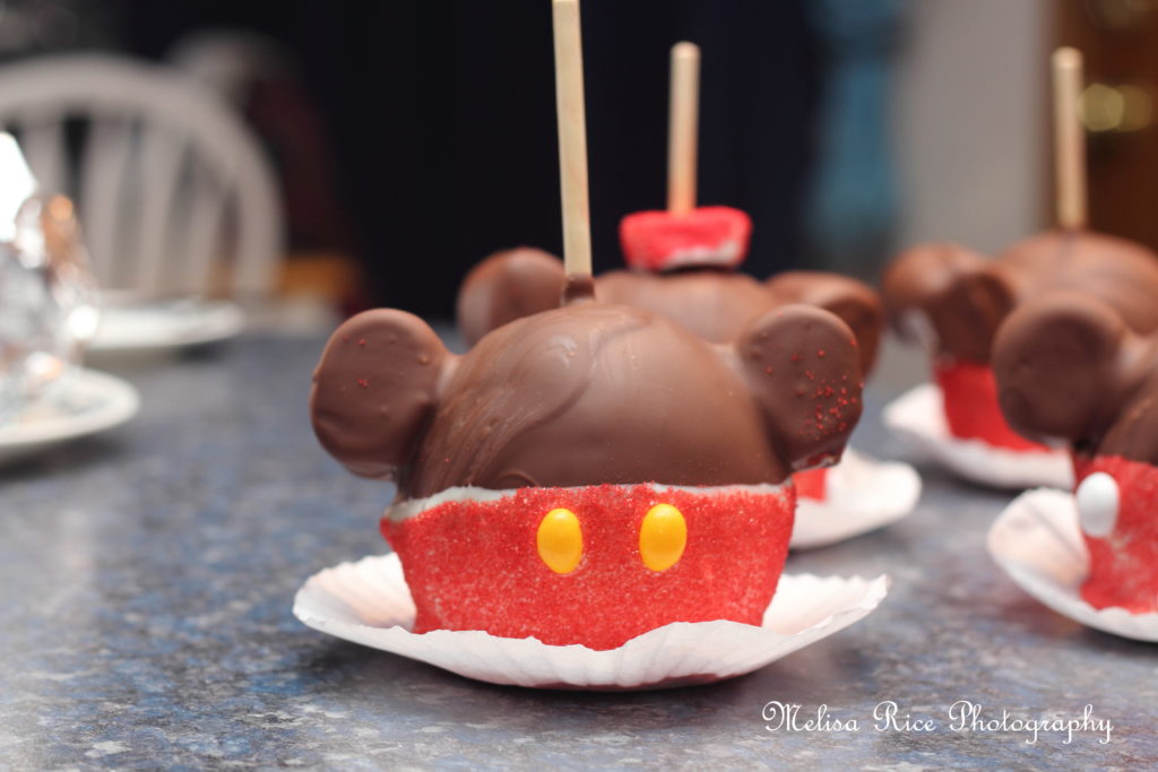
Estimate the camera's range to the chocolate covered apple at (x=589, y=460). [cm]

I'd estimate 44.4 cm.

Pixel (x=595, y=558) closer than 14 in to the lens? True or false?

false

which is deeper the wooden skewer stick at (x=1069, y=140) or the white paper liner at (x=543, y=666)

My answer is the wooden skewer stick.

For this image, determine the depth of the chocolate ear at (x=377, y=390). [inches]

18.1 in, roughly.

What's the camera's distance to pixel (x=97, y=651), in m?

0.485 m.

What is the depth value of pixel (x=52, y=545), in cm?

Around 57.4 cm.

